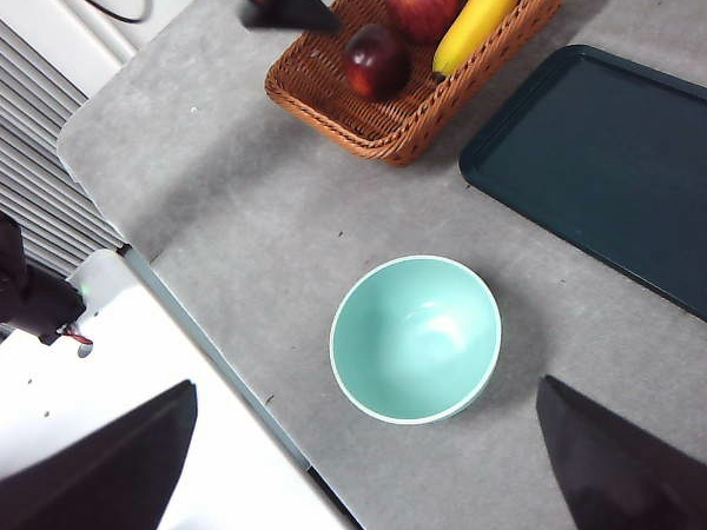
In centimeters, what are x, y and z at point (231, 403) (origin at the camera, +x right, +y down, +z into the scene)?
(-10.3, 11.7, 45.1)

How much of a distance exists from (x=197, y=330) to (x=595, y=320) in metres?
0.349

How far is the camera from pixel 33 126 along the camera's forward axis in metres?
1.409

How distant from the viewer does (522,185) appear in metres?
0.436

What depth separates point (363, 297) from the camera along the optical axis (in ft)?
1.279

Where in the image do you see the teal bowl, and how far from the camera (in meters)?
(416,337), 0.407 meters

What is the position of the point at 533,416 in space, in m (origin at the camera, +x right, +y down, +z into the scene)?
(0.122, 0.103, 0.357)

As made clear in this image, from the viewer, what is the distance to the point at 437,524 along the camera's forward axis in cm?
35.0

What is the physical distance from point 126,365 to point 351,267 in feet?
0.774

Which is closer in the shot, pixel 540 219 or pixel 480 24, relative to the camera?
pixel 540 219

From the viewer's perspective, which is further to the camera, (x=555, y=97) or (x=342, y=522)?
(x=555, y=97)

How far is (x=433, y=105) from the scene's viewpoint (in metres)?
0.435

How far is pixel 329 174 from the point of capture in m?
0.527

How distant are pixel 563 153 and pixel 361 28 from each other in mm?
224

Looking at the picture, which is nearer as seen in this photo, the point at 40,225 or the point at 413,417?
the point at 413,417

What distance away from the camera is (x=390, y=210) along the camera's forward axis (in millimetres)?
480

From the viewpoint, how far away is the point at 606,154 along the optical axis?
41.9 cm

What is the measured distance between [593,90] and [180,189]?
0.429 metres

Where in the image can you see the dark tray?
(623, 163)
